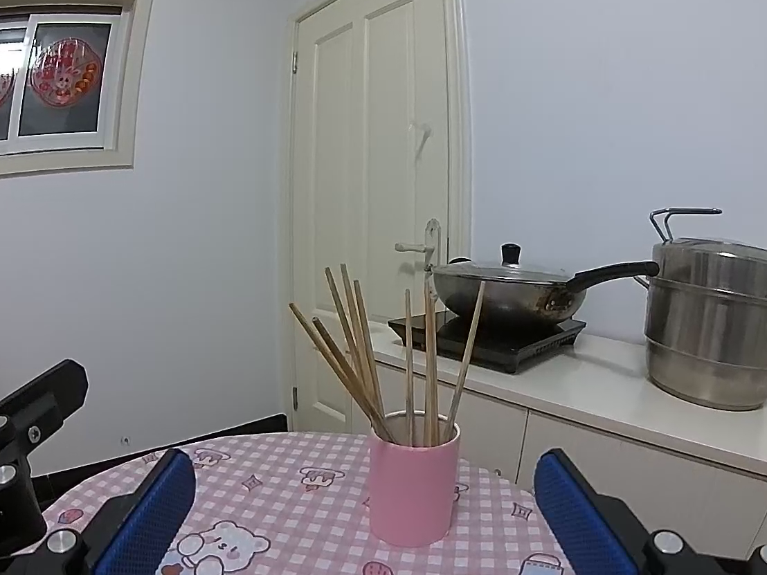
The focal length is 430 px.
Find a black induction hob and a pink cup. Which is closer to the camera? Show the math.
Black induction hob: at (505, 351), depth ≈ 63.3 cm
Pink cup: at (409, 482), depth ≈ 33.9 cm
Compare the depths: 33.9 < 63.3
Closer to the camera: pink cup
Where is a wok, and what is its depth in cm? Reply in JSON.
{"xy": [529, 298], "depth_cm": 67.9}
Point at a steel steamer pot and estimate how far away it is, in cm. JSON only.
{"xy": [720, 304], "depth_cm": 43.1}
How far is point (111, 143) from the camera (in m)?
1.343
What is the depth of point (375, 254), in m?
1.434
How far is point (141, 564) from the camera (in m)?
0.076
